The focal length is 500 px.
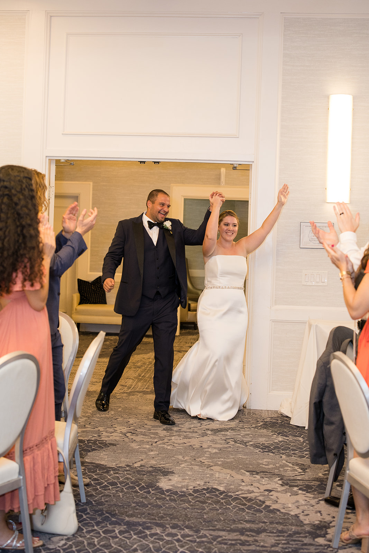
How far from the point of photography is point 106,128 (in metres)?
4.57

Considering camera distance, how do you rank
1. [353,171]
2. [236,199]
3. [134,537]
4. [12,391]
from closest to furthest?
[12,391]
[134,537]
[353,171]
[236,199]

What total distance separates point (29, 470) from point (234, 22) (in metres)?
4.04

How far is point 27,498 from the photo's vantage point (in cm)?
202

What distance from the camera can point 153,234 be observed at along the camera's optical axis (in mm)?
4293

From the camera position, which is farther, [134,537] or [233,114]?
[233,114]

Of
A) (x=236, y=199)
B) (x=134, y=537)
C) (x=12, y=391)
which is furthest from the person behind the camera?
(x=236, y=199)

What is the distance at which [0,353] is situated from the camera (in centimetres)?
210

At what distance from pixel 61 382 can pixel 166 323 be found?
4.95ft

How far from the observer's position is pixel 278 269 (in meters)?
4.55

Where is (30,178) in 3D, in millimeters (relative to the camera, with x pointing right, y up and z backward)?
(-642, 411, -2100)

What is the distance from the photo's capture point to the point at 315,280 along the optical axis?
4.52 meters

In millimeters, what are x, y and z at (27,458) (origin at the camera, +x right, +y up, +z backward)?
(-659, -761, -2102)

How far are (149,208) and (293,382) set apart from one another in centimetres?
202

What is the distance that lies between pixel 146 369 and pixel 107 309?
2.87 m

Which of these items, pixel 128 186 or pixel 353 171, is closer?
pixel 353 171

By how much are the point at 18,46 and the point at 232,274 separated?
9.36 ft

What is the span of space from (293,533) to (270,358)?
224 cm

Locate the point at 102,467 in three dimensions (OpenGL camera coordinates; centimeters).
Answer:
(-50, -117, -307)

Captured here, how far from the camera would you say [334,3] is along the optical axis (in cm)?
445

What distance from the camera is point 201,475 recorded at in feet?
9.87

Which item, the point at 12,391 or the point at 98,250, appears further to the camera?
the point at 98,250

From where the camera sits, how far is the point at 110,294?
927 cm
